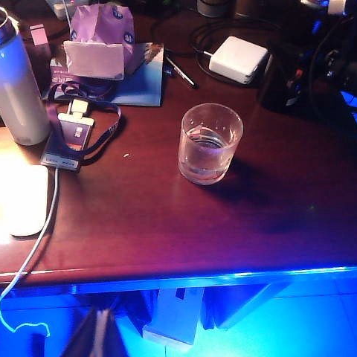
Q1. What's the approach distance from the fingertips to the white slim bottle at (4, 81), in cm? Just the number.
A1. 36.7

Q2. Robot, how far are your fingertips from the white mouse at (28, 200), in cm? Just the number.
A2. 41.3

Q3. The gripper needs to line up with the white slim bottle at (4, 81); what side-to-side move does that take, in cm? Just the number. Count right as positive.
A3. -15.7

